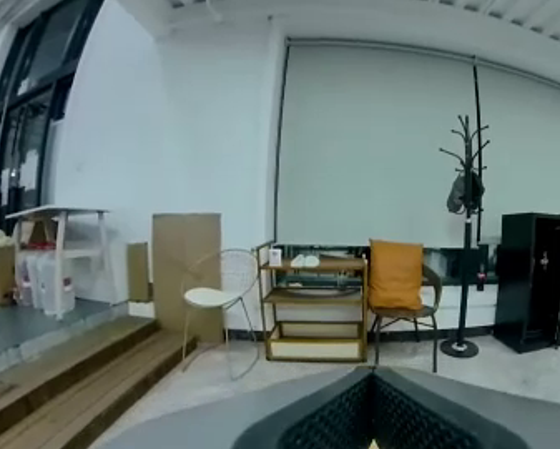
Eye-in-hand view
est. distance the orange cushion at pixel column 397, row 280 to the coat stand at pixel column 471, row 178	0.90 m
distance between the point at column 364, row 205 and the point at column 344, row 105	0.88 m
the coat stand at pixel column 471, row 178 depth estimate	1.38 m
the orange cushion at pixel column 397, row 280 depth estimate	1.51 m
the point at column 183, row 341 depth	1.78 m
